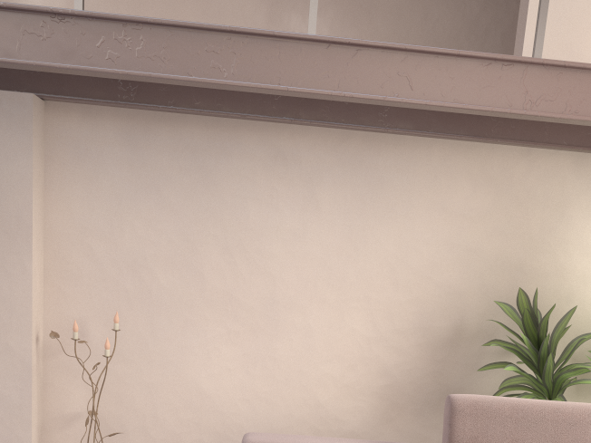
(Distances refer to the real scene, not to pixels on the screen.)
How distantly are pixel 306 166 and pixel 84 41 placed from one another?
1.16 meters

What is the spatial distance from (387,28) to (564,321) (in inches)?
111

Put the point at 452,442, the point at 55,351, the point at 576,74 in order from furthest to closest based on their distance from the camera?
the point at 55,351, the point at 576,74, the point at 452,442

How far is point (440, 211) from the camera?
13.5 feet

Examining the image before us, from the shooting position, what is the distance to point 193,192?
4.08 metres

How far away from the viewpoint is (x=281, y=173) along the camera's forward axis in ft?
13.4

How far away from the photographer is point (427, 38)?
5986mm

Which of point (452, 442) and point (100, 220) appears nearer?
point (452, 442)

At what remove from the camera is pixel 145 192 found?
408 centimetres

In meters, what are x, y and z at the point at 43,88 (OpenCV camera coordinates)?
(-1.14, -0.57, 4.08)

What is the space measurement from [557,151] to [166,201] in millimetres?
1869

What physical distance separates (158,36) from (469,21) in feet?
10.3

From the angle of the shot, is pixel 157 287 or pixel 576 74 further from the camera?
pixel 157 287

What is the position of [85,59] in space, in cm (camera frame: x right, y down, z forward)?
(-78, -57, 339)

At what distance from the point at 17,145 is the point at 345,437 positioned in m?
2.02

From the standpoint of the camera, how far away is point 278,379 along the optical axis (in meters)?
4.05

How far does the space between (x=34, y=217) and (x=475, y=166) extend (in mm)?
2061

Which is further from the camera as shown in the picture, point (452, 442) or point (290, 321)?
point (290, 321)

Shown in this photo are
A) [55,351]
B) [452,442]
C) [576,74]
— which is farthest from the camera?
[55,351]

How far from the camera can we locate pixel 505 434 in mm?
3129

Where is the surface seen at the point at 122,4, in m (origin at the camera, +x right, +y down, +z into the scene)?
(-1.11, -1.33, 5.95)

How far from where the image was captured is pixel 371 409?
160 inches

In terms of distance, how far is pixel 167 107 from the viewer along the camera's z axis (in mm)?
4054
